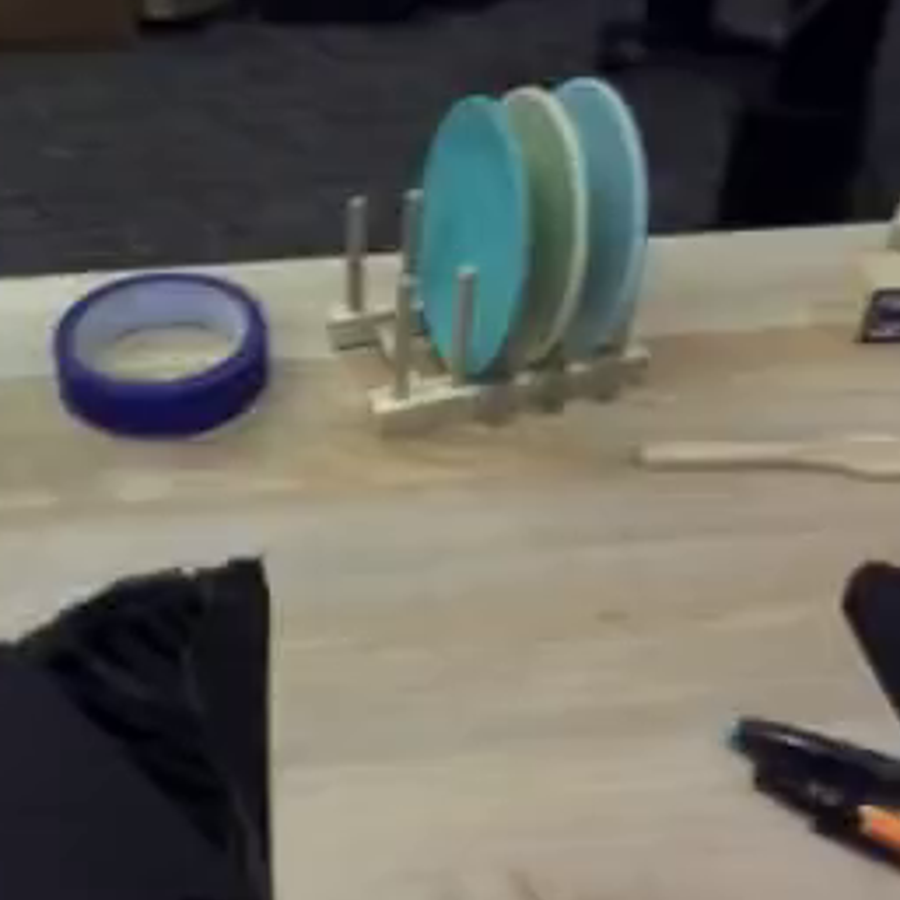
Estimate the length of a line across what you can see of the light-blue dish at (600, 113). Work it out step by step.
True span: about 10.5 cm
Edge pixels: (598, 81), (609, 340)
Apparent span = sqrt((609 - 598)^2 + (340 - 81)^2) = 259 px
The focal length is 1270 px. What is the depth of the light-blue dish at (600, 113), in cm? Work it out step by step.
Depth = focal length * true span / apparent span = 1270 * 10.5 / 259 = 51.5 cm
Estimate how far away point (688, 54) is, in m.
2.807
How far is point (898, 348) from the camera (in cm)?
58.0
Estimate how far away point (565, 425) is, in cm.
55.1
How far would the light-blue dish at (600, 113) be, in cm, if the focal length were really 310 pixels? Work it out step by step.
Depth = focal length * true span / apparent span = 310 * 10.5 / 259 = 12.6 cm
